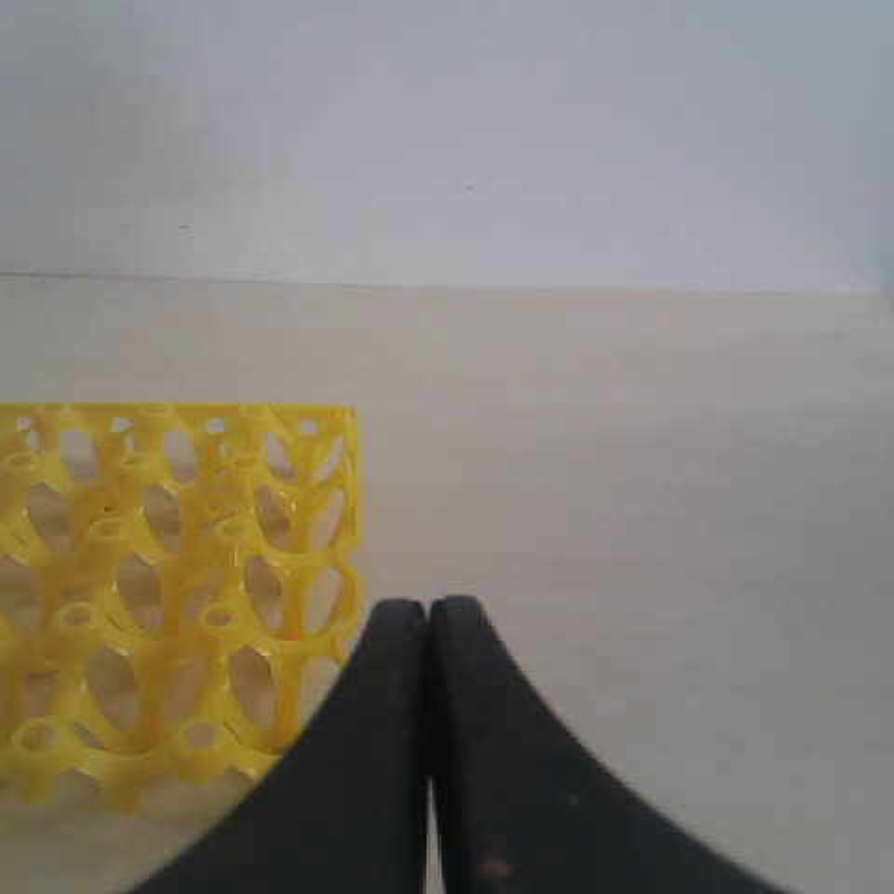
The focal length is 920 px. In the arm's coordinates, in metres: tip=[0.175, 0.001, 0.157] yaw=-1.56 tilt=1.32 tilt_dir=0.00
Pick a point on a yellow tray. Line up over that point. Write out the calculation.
Yellow tray: at (103, 596)
Going straight down, the gripper lands: below the picture
Error right in the picture ≈ -0.107 m
Error up in the picture ≈ 0.166 m
Picture right, in the arm's axes = (cos(yaw), sin(yaw)) = (cos(-1.56), sin(-1.56)) = (0.011, -1.000)
Picture up, in the arm's axes = (-sin(yaw), cos(yaw)) = (1.000, 0.011)
Move = error right · picture right + error up · picture up = -0.107 · (0.011, -1.000) + 0.166 · (1.000, 0.011) = (0.165, 0.109) m
Target = tip + move = (0.175, 0.001) + (0.165, 0.109) = (0.340, 0.110) m
Length of the move = √(0.165² + 0.109²) = 0.198 m
Lined up to begin with (within 0.02 m)? 0.198 ≥ 0.02, so no
